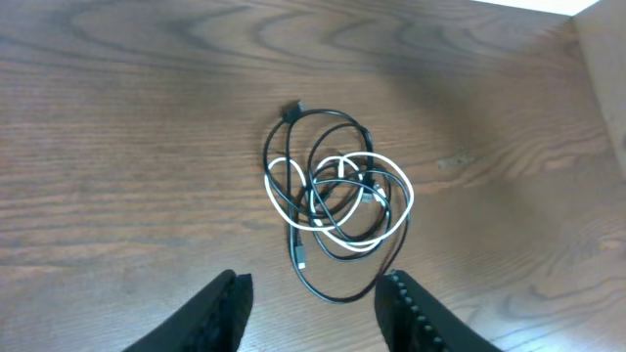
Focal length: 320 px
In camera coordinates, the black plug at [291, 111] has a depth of 41 cm.
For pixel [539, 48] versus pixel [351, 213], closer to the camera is pixel [351, 213].
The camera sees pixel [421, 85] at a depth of 51 cm.
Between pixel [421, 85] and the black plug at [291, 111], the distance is 24 cm.
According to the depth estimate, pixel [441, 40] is 55 cm from the camera.
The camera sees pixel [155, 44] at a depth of 36 cm.
